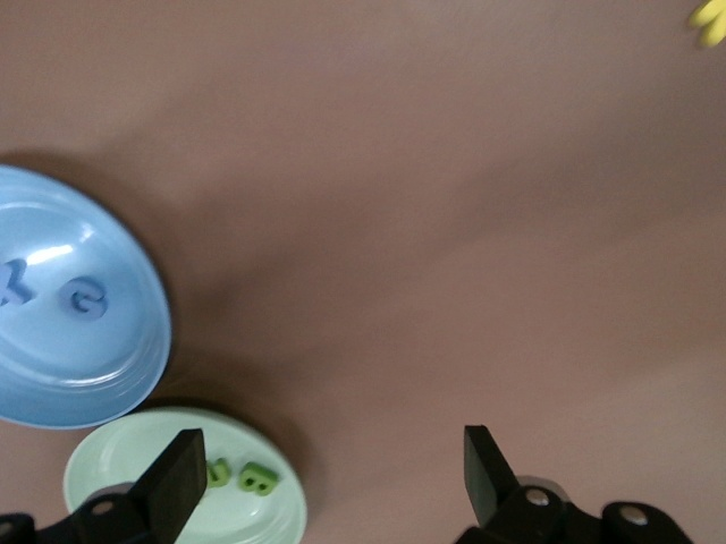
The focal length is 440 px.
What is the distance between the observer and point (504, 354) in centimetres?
33.2

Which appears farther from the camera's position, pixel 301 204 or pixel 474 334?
pixel 474 334

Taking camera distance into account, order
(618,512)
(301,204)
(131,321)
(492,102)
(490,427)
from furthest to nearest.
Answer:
(490,427) → (131,321) → (301,204) → (492,102) → (618,512)

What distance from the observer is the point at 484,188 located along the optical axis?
286mm

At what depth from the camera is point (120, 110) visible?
27.2 centimetres

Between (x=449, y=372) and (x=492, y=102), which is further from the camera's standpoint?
(x=449, y=372)

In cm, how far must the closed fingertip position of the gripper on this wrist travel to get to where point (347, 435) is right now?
21.3

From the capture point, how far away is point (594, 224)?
294 mm

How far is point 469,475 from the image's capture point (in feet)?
0.463

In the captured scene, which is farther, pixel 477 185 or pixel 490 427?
pixel 490 427

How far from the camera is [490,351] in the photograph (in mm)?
331

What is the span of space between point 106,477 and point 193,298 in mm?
191

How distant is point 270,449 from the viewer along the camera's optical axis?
13.30 inches

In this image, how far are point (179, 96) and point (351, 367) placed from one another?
220mm

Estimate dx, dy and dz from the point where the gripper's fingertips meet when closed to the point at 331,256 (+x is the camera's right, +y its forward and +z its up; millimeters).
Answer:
(-12, 142, 72)

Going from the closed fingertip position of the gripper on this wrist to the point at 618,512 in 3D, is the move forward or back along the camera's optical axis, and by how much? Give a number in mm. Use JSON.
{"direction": "back", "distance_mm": 67}

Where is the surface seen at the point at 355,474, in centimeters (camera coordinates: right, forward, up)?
(-0.8, 37.9, -17.4)

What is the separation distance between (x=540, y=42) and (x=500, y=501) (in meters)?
0.250

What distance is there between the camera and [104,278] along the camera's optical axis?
308 millimetres

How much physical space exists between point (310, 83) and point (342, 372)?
0.207 metres

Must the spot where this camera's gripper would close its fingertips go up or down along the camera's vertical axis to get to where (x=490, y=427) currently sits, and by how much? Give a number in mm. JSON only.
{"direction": "down", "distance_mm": 66}

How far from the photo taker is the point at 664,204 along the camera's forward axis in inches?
11.33

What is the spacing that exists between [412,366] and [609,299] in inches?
5.95

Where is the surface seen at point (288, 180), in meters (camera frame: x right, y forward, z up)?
(-0.050, 0.287, 0.061)

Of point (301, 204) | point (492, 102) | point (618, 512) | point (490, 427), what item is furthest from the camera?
point (490, 427)

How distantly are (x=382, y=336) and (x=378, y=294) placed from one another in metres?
0.034

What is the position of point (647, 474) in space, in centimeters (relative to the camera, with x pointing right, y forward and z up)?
(24.3, 37.4, -17.3)
